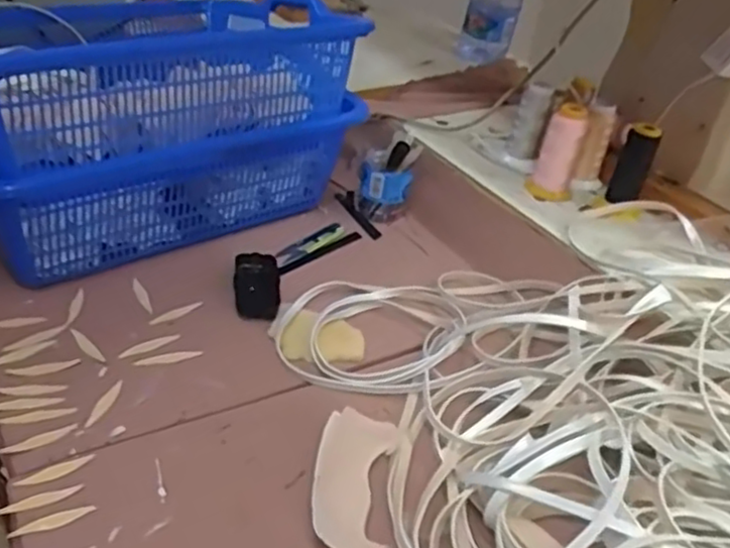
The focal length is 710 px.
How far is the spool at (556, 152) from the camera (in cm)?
94.0
